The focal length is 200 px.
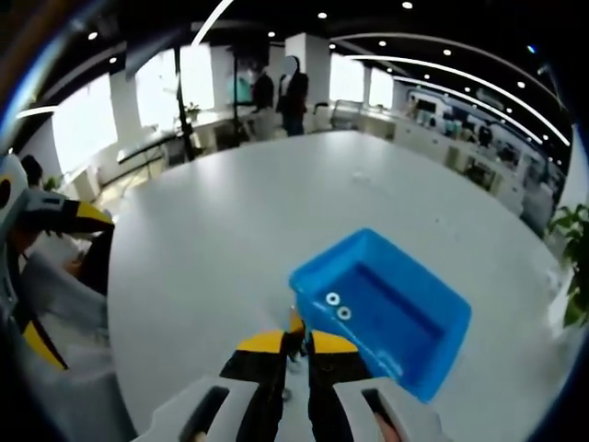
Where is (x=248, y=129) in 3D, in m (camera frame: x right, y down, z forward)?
(-0.518, -1.139, 1.844)

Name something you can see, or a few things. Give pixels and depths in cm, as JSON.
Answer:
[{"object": "container", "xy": [405, 345], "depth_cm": 16.1}]

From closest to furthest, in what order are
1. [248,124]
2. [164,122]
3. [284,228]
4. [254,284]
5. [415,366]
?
[415,366] → [254,284] → [284,228] → [164,122] → [248,124]

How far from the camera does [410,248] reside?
0.277 m

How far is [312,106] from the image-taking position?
2.923 metres

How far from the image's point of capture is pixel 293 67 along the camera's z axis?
156.4 cm

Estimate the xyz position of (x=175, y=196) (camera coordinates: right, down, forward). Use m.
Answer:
(-0.293, -0.091, 0.398)

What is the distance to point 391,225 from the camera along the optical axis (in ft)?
1.049

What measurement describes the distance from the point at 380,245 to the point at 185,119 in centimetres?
90.0

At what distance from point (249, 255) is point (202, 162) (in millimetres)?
482

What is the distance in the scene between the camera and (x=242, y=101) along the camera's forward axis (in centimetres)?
142.7

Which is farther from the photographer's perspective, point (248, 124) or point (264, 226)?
point (248, 124)

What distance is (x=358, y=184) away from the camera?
0.432 metres

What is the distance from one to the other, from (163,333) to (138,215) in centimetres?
32.5

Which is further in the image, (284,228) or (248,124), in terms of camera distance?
(248,124)

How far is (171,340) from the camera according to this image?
16.0 centimetres

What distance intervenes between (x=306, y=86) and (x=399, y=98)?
4.401 metres

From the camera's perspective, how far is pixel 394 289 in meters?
0.211
